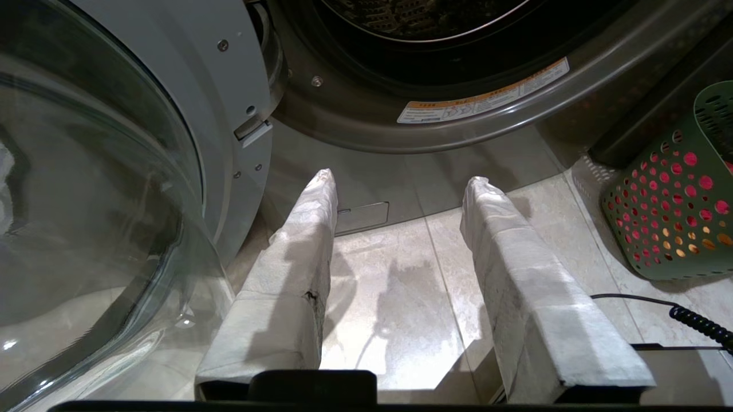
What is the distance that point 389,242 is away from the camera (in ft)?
2.569

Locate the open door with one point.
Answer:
(86,199)

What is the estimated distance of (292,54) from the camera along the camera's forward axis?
0.364m

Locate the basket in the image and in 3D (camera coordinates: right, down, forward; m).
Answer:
[670, 217], at (0.500, 0.012, 0.608)

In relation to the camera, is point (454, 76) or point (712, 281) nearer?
point (454, 76)

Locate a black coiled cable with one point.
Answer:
[699, 324]

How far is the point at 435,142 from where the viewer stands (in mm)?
529

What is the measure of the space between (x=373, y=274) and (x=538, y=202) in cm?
39.5

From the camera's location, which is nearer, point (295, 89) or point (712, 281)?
point (295, 89)

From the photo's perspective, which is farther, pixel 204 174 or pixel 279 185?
pixel 279 185

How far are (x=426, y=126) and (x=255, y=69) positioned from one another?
0.306m

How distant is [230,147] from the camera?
293mm

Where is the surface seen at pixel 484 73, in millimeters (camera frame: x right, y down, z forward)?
(155, -179, 489)

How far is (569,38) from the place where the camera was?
0.463m

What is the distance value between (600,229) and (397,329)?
1.587 feet

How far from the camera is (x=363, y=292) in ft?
2.446

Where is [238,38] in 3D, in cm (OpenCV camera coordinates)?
(-8.1, -10.9, 23.7)

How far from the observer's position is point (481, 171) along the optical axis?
64.9 cm

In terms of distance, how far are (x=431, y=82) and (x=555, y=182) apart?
502 millimetres

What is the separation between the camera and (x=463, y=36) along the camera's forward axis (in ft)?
1.682
